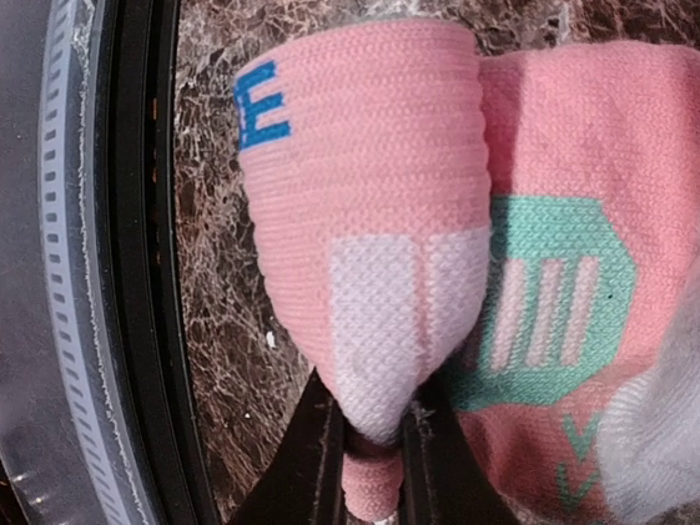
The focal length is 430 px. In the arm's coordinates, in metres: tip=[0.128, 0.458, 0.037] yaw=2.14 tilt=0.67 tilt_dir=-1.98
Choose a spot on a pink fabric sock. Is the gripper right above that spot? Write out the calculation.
Pink fabric sock: at (655, 281)
Where the gripper would land: (419, 339)
Error right in the image ~ 0.050 m
Error up in the image ~ 0.023 m
Image right, in the arm's axes = (cos(yaw), sin(yaw)) = (cos(2.14), sin(2.14)) = (-0.539, 0.842)
Image up, in the arm's axes = (-sin(yaw), cos(yaw)) = (-0.842, -0.539)
Move = error right * image right + error up * image up = 0.050 * (-0.539, 0.842) + 0.023 * (-0.842, -0.539) = (-0.046, 0.030) m
Goal = tip + move = (0.128, 0.458) + (-0.046, 0.030) = (0.082, 0.488) m
Distance to move = sqrt((-0.046)**2 + 0.030**2) = 0.055 m
Lined up (within 0.02 m)? 0.055 >= 0.02, so no
